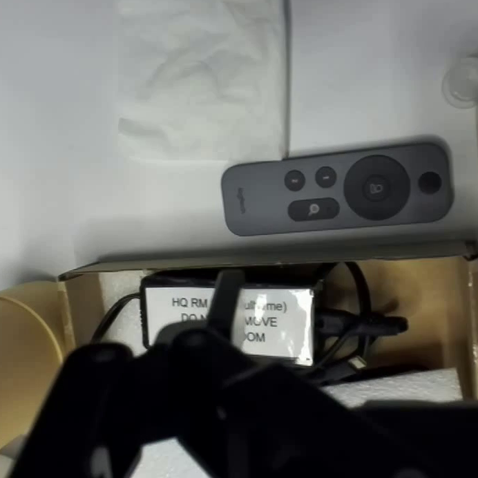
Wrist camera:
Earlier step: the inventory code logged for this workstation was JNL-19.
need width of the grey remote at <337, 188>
4.7 cm.
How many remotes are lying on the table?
One
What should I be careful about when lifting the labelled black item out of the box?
Lift it gently and keep its cables from snagging on the box.
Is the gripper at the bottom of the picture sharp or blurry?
It looks dark and blurry.
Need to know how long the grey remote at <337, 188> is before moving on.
14.1 cm.
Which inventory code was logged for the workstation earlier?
JNL-19
